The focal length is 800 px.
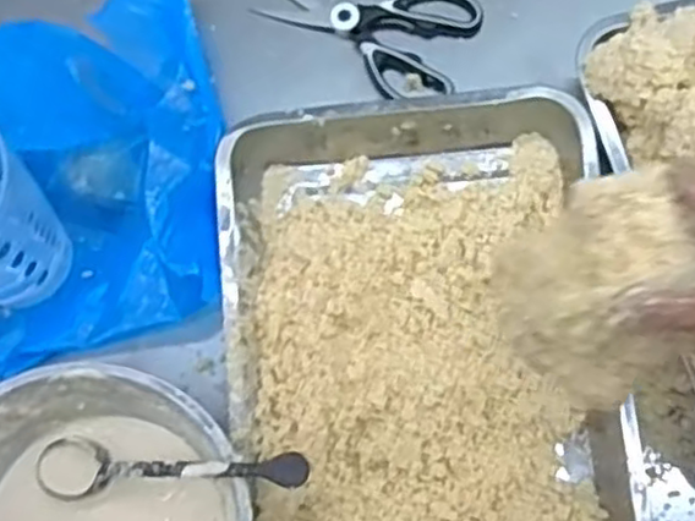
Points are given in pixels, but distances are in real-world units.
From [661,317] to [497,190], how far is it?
0.308 metres

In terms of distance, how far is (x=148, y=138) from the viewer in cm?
63.7

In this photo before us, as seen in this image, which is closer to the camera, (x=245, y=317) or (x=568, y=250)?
(x=568, y=250)

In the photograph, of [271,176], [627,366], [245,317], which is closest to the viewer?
[627,366]

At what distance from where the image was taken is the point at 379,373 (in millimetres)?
584

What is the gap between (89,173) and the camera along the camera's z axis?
638mm

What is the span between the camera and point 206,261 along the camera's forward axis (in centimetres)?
60.8

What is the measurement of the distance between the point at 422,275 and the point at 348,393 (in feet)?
0.380

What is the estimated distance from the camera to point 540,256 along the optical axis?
0.411 m

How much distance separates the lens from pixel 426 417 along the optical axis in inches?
22.76

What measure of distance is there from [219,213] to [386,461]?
0.733 ft

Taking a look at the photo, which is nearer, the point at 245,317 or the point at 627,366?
the point at 627,366

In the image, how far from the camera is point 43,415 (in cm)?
59.8

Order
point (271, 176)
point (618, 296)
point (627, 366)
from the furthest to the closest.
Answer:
point (271, 176) > point (627, 366) > point (618, 296)

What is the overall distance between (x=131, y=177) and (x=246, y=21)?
17.3 centimetres

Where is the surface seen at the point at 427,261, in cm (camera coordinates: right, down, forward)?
(6.4, 0.2, 63.1)

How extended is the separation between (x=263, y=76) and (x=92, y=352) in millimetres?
259

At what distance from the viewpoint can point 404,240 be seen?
63.5 cm

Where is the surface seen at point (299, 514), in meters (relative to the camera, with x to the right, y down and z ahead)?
(-0.034, 0.180, 0.557)

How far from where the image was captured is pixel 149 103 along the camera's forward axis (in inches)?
25.35

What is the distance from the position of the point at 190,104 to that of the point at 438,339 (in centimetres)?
26.5

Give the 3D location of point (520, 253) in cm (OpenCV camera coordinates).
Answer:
(9.3, -0.3, 42.5)

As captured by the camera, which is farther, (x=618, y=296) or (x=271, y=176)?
(x=271, y=176)
